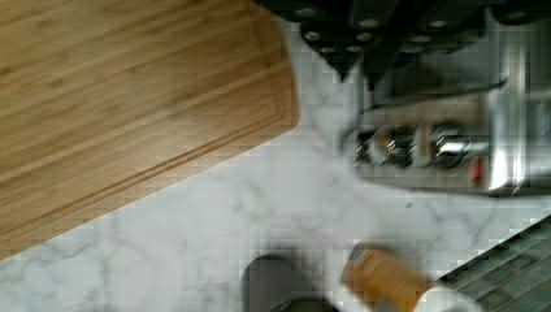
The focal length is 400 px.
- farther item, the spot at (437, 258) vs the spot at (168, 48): The spot at (437, 258)
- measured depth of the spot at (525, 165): 28.5 cm
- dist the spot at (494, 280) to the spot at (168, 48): 46.5 cm
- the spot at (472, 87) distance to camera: 29.9 cm
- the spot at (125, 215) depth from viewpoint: 44.4 cm
